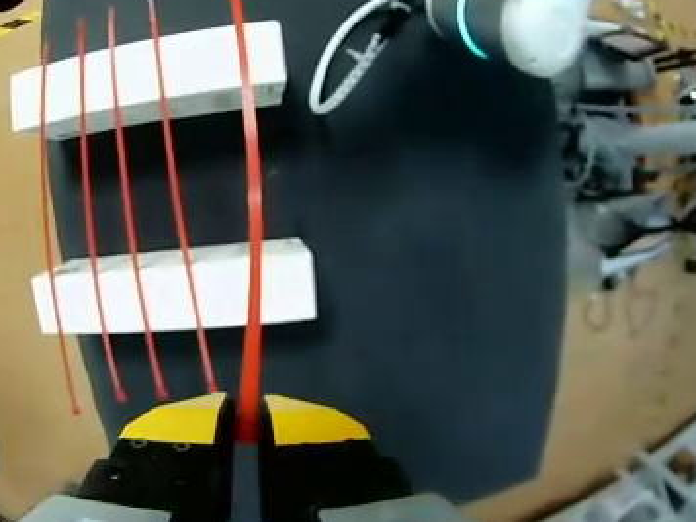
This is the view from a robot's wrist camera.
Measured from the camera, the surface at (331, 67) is 453 millimeters away.
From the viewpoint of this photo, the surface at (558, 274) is 564 millimeters away.
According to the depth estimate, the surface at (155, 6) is 392 millimeters from the camera.
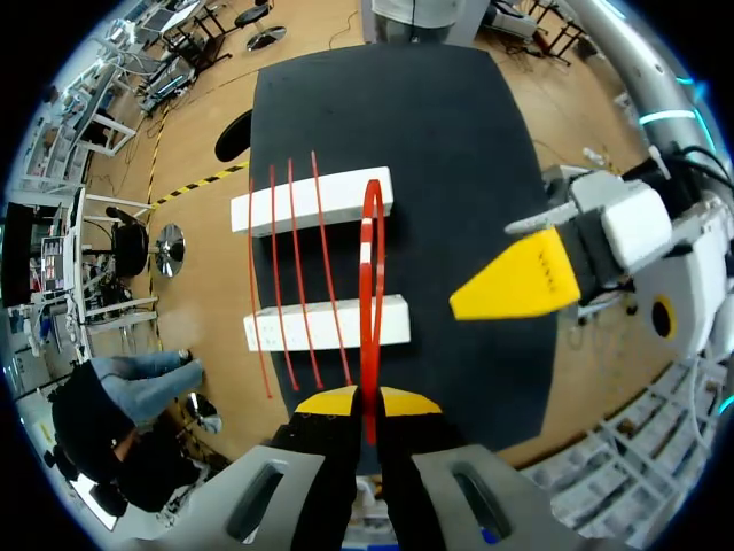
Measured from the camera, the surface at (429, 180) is 459 millimeters away.
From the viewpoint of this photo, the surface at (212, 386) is 1344 millimeters away.
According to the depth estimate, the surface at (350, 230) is 470 millimeters from the camera.
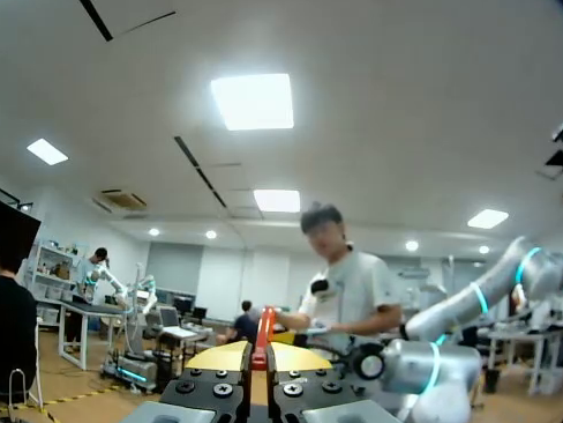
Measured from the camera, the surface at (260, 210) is 3932 millimeters away.
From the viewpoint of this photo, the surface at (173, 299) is 4937 millimeters away.
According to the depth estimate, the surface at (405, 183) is 2813 millimeters from the camera.
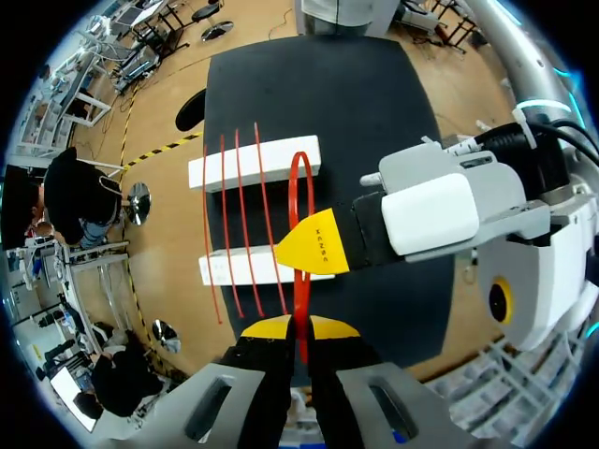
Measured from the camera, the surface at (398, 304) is 486 millimeters away.
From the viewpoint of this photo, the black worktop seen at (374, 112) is 448 millimeters away.
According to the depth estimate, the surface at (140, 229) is 1299 millimeters from the camera.
